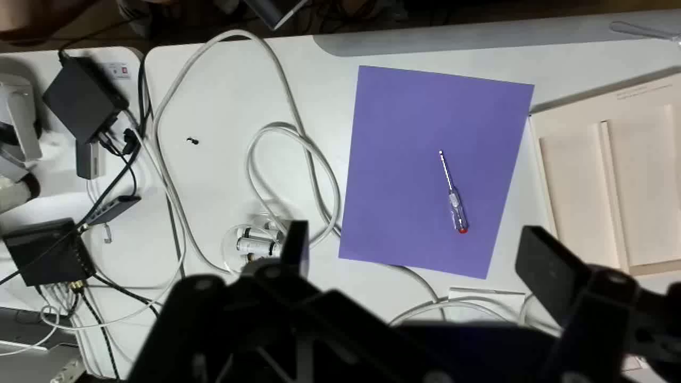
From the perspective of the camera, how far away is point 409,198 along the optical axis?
2.144 feet

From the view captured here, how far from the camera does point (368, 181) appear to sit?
66.0cm

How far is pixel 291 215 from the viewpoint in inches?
28.04

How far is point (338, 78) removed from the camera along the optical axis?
2.025ft

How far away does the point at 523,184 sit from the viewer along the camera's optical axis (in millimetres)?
610

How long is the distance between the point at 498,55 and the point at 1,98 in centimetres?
83.8

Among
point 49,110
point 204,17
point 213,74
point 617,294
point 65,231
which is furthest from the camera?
point 204,17

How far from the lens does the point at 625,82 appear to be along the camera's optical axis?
21.11 inches

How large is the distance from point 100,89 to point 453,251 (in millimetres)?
675

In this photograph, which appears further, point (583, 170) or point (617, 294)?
point (583, 170)

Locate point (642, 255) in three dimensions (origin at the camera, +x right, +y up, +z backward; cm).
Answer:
(46.0, -9.4, -59.9)

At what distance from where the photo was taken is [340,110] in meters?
0.633

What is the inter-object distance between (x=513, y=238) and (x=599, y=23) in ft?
1.081

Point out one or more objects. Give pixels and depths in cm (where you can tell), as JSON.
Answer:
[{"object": "screwdriver", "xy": [453, 199], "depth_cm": 63.2}, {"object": "purple mat", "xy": [409, 133], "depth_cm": 62.0}, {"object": "loose white cables", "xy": [291, 98]}]

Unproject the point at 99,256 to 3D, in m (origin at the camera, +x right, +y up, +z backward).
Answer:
(-0.529, -0.137, -0.849)

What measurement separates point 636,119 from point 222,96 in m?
0.629

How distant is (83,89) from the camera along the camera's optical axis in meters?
0.692
